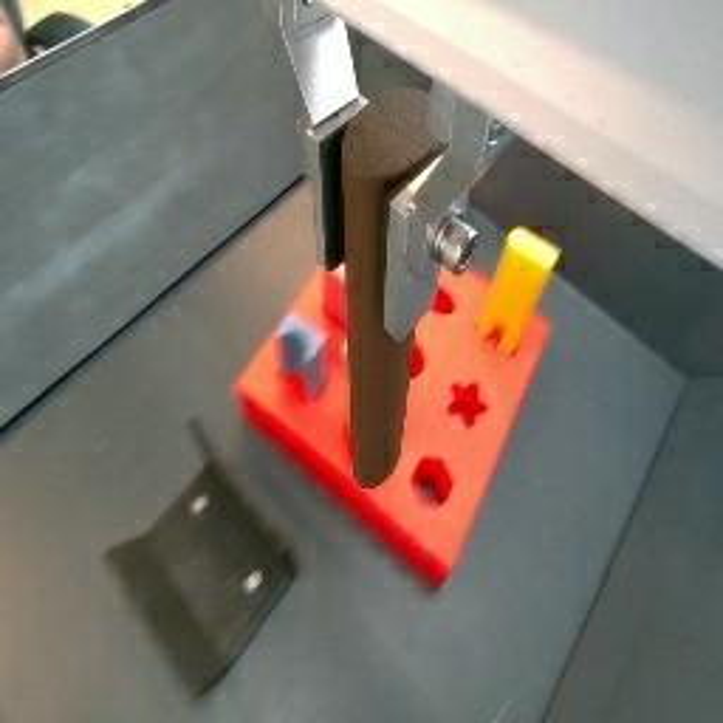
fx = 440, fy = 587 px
* **the hanging peg at x=377, y=312 depth (from camera):** 15.5 cm
* **greater camera distance (the surface at x=331, y=165, the yellow-orange peg at x=521, y=286):** the yellow-orange peg at x=521, y=286
* **farther one between the surface at x=55, y=399 and the surface at x=216, y=29:** the surface at x=216, y=29
* **range to the surface at x=35, y=278:** 44.8 cm
* **depth to the board at x=427, y=481:** 42.0 cm
* **3D distance between the hanging peg at x=377, y=312 and the yellow-orange peg at x=521, y=286:** 27.2 cm
